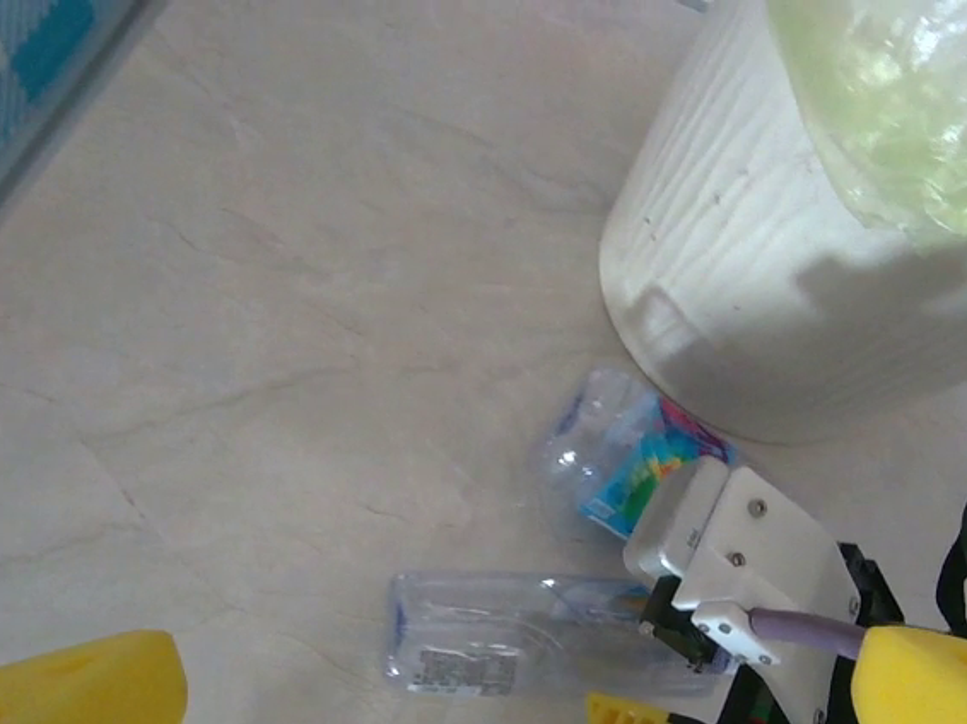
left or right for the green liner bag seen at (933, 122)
right

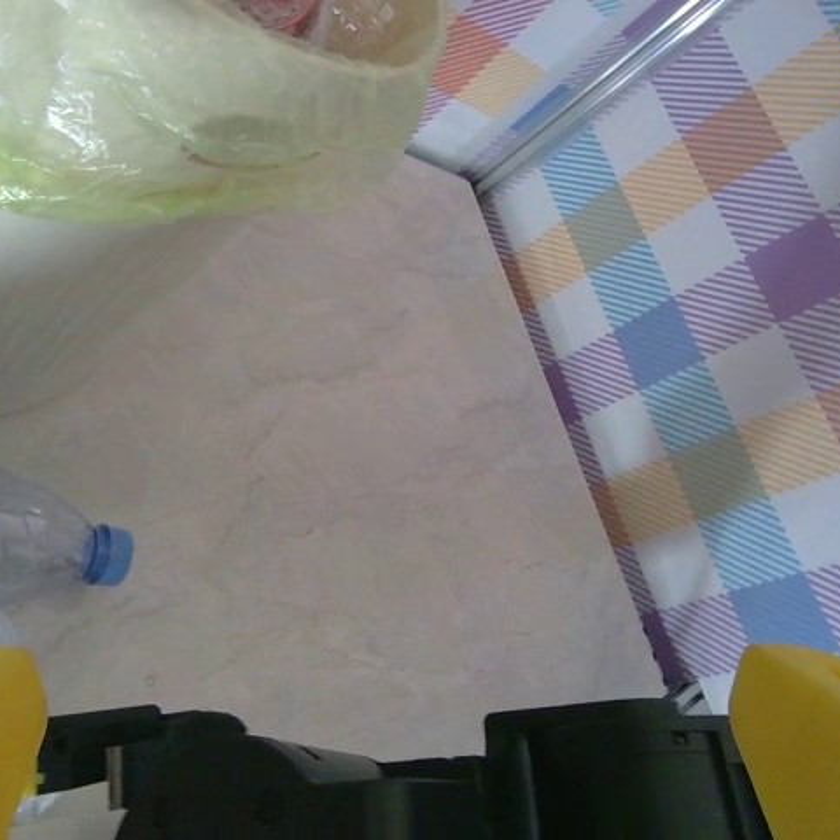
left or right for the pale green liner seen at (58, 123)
left

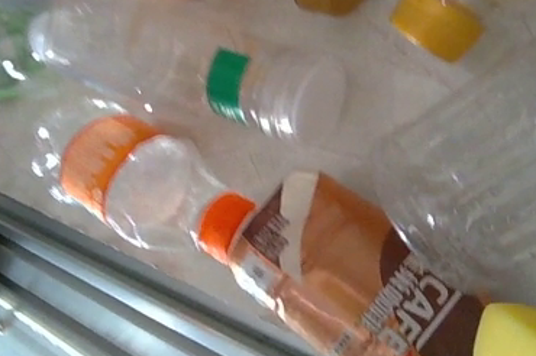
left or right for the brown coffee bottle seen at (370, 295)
right

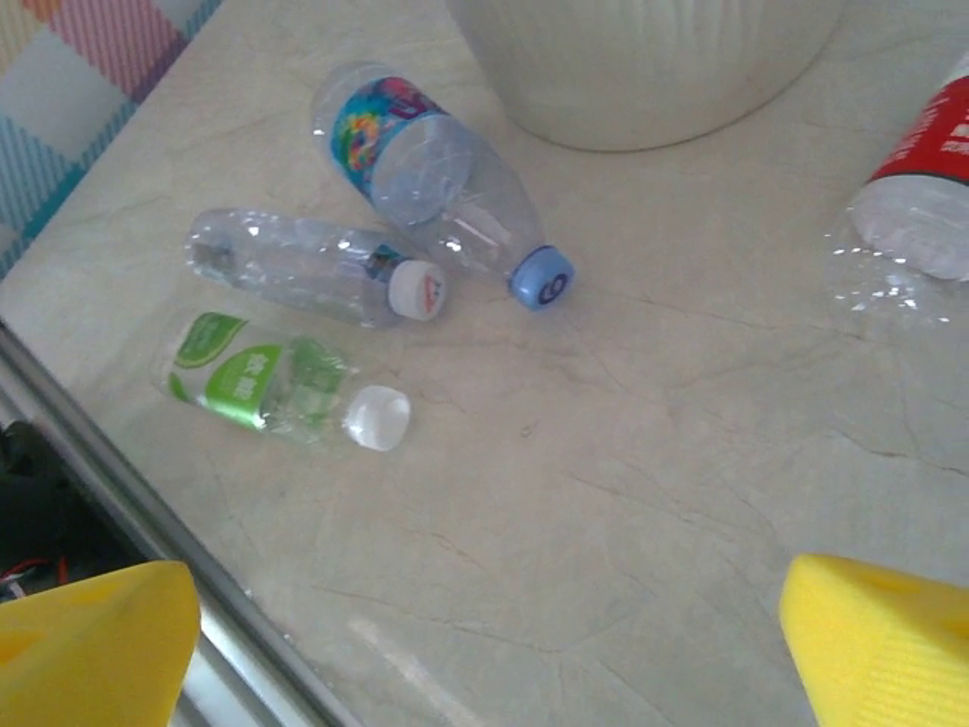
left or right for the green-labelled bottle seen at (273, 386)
left

